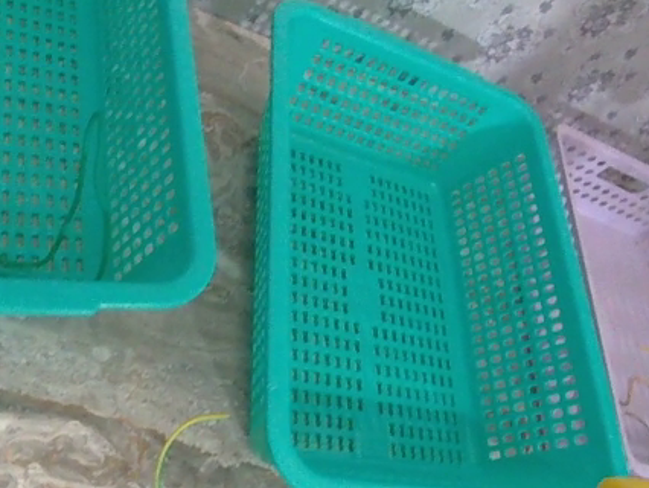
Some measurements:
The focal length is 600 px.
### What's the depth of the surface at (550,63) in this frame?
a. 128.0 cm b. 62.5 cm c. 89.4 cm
b.

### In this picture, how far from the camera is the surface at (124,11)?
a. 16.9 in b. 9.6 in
a.

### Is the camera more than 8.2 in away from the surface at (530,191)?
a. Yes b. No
a.

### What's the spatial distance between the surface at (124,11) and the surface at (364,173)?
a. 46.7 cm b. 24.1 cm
b.

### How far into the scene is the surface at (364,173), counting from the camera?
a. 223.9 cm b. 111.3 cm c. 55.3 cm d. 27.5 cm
c.

